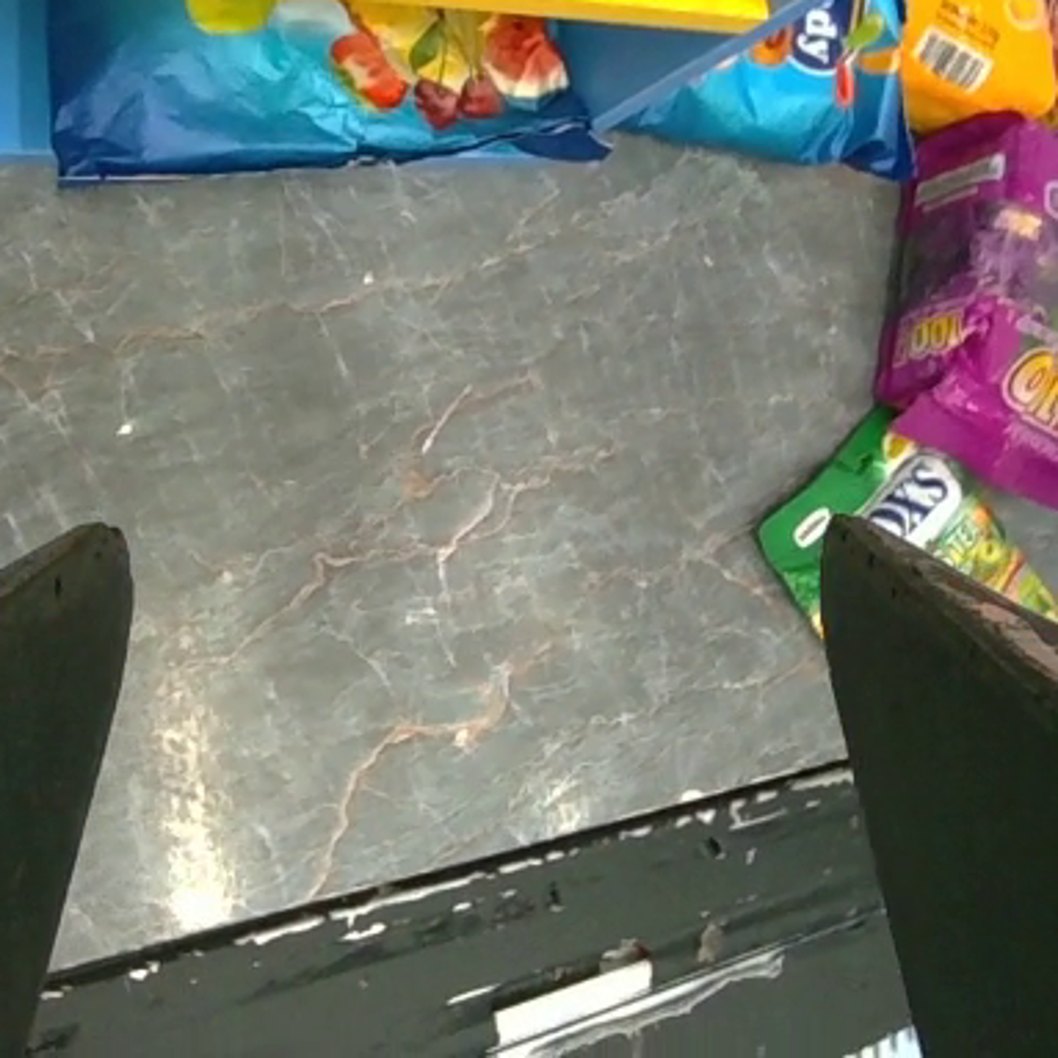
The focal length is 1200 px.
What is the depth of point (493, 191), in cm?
47.6
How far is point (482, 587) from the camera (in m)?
0.444
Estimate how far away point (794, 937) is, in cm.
49.1
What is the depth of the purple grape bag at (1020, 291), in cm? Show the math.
True size ≈ 16.9 cm
Edge pixels: (993, 482), (1043, 129)
Apparent size = √((1043 - 993)² + (482 - 129)²) = 357 px
Distance = focal length · true size / apparent size = 1200 · 16.9 / 357 = 56.8 cm
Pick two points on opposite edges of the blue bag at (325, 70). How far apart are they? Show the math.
True size ≈ 17.9 cm
Edge pixels: (51, 83), (558, 59)
Apparent size = √((558 - 51)² + (83 - 59)²) = 508 px
